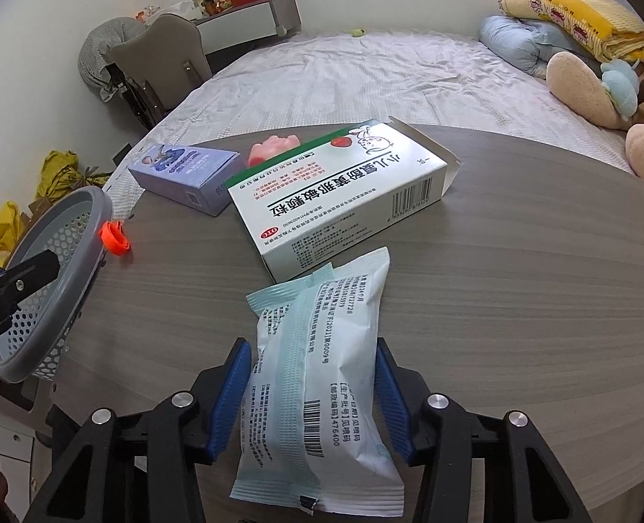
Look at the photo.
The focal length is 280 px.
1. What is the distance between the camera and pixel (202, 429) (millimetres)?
roughly 64 millimetres
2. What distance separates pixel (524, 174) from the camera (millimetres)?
roughly 185 millimetres
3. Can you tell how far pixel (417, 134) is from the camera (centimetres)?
roughly 17.8 centimetres
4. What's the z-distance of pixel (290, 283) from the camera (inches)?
roughly 5.5 inches
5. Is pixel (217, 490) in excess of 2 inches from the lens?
yes
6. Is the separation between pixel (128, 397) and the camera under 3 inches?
no
